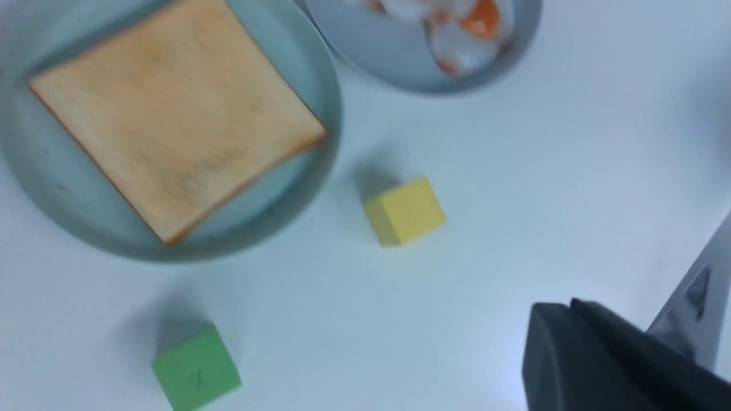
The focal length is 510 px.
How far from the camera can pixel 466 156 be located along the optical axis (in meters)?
0.372

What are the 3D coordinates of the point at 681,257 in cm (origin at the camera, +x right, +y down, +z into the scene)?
(25.4, 3.7, 42.0)

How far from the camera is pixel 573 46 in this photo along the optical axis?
41.4 centimetres

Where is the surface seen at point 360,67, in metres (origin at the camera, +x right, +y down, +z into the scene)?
(-0.005, -0.096, 0.343)

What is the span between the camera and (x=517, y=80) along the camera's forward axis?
393 mm

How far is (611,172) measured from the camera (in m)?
0.410

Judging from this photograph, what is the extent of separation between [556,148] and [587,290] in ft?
0.361

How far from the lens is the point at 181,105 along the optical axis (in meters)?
0.297

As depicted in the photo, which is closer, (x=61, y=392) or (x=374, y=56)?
(x=61, y=392)

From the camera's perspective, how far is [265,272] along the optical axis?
319mm

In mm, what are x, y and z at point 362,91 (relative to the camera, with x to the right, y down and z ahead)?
(-4, -82, 353)

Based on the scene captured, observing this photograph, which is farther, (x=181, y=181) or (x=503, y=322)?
(x=503, y=322)

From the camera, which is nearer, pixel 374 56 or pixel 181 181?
pixel 181 181

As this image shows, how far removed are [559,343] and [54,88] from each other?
288mm

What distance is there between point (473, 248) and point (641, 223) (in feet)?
0.498

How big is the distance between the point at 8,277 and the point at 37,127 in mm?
84

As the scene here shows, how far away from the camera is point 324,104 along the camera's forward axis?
13.04 inches

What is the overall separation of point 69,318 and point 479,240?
259mm

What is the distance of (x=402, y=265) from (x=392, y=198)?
57 mm

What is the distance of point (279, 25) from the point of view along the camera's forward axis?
1.090 feet

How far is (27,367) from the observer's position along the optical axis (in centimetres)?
27.7
